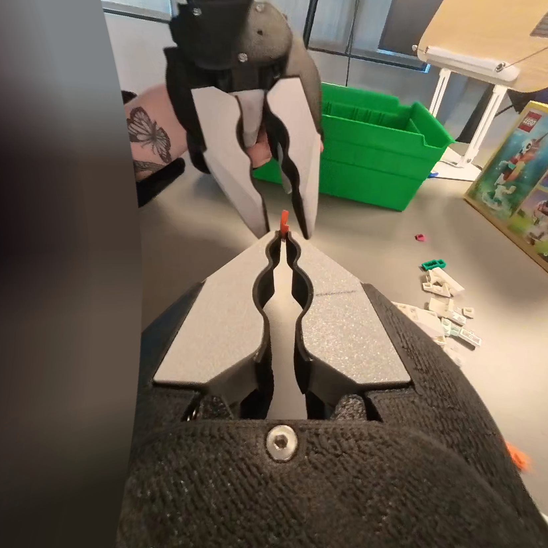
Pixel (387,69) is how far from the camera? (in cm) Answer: about 226.5 centimetres
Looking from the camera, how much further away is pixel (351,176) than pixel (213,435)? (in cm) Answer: about 28.3 centimetres
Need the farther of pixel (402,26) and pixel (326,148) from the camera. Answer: pixel (402,26)
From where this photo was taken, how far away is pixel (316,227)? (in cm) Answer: about 31.1 centimetres
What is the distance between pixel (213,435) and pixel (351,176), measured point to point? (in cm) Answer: about 34.4 centimetres
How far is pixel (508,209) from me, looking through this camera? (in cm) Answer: about 34.3 centimetres
